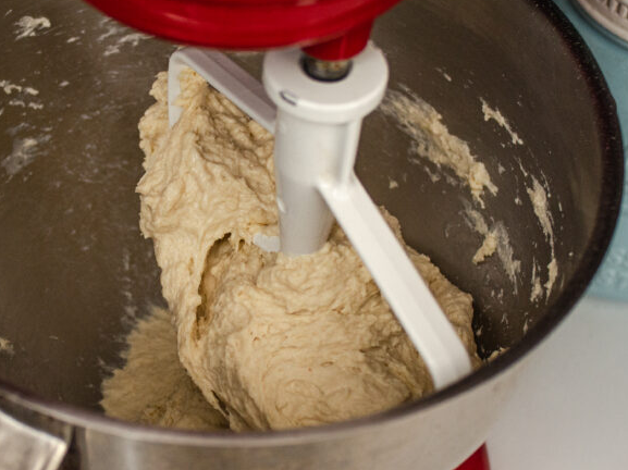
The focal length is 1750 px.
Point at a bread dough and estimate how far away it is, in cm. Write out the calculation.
Position in the image: (256, 292)
Edge pixels: (143, 118), (353, 415)
Apparent size = √((353 - 143)² + (415 - 118)²) = 364 px
Actual size ≈ 13.1 cm
Distance from the camera = focal length × actual size / apparent size = 1750 × 13.1 / 364 = 63.0 cm
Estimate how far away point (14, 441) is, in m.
0.47
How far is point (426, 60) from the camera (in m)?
0.63
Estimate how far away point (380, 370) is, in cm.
61.3
